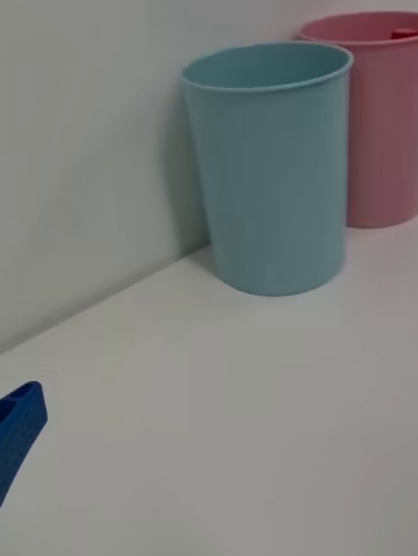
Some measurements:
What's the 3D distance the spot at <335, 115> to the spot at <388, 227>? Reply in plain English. That's roughly 21.6 cm.
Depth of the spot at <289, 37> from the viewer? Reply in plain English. Approximately 60.4 cm.
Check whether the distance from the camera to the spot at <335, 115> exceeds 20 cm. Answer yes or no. yes
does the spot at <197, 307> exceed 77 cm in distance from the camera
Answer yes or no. no
